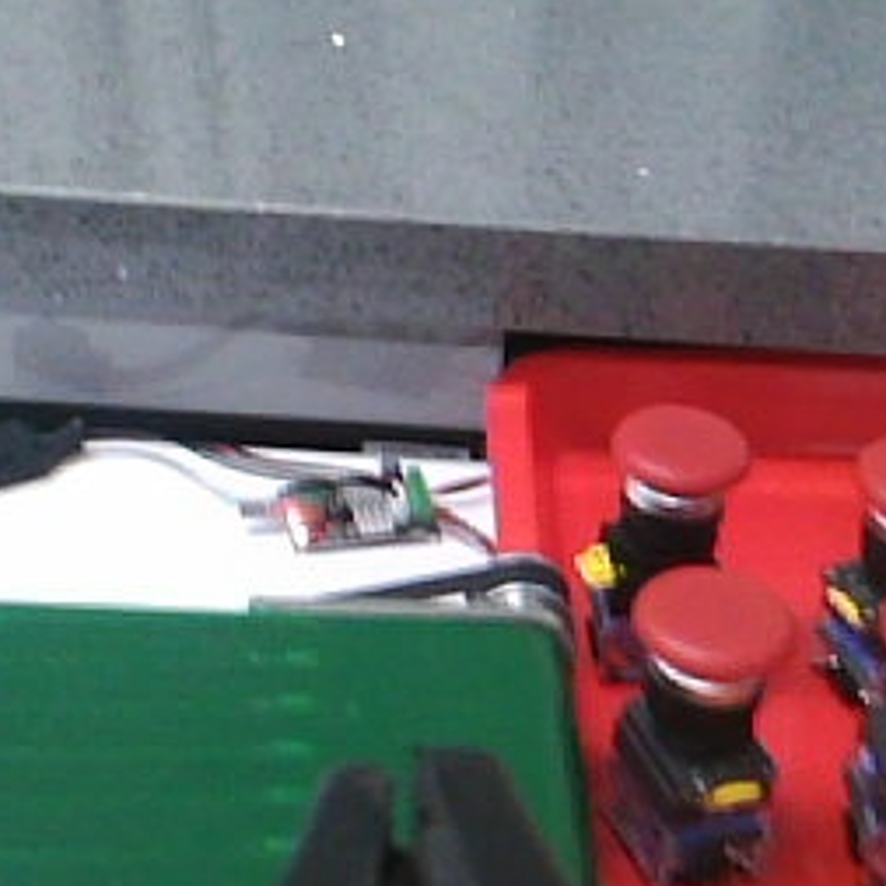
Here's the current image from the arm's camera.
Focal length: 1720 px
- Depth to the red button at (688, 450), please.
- Looks like 46.2cm.
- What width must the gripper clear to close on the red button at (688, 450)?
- Probably around 3.6cm.
